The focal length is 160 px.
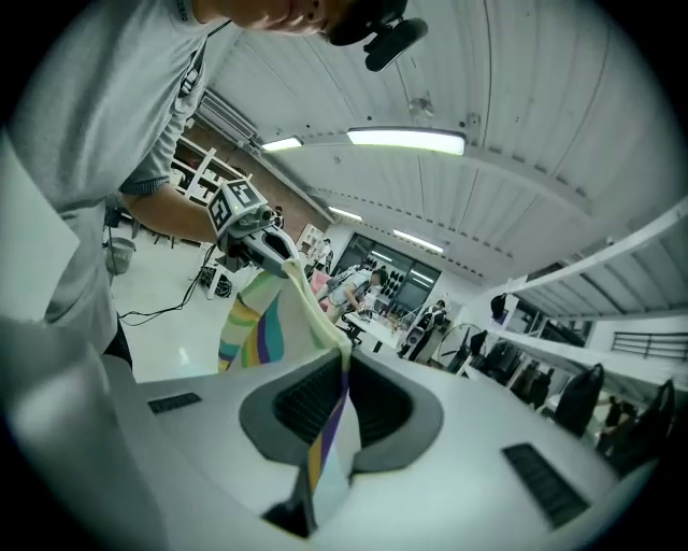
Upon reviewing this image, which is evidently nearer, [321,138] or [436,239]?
[321,138]

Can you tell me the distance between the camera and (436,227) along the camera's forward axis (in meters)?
2.979

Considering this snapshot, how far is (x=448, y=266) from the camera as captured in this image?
13.964ft

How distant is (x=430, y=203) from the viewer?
2.462 metres

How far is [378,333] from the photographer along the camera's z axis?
1.875 m

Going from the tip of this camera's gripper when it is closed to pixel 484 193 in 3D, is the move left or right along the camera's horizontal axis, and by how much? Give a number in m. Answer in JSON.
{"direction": "right", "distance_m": 1.708}

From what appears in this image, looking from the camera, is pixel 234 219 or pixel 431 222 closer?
pixel 234 219

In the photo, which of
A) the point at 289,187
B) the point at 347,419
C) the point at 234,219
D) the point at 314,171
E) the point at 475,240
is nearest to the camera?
the point at 234,219

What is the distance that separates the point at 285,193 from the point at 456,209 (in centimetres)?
443.2

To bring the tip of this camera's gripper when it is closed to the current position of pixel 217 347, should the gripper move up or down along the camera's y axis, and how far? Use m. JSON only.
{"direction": "down", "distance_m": 0.672}

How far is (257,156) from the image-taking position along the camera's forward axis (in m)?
3.231

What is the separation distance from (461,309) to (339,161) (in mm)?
4498

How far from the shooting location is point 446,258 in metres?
4.260

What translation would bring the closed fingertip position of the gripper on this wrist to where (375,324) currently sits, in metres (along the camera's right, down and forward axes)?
(0.406, 0.635, 1.984)

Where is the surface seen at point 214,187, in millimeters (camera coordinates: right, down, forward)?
(-2815, -1823, 2701)

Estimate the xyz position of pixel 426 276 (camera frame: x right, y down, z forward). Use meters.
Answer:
(2.471, 0.103, 4.702)

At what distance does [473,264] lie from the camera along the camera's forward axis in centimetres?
344.4

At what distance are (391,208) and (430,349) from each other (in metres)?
3.662

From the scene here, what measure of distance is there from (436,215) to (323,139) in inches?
92.99

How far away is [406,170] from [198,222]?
8.313 ft

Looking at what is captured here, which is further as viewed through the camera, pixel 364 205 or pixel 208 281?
pixel 364 205

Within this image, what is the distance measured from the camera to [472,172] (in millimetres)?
1388

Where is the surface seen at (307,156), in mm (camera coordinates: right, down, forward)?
(-794, -2447, 2967)

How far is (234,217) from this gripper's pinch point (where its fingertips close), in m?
0.234

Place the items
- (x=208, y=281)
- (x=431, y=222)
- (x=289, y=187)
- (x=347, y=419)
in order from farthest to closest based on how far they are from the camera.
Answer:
(x=289, y=187) → (x=431, y=222) → (x=208, y=281) → (x=347, y=419)

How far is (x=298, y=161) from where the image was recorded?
3365mm

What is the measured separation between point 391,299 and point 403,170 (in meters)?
3.806
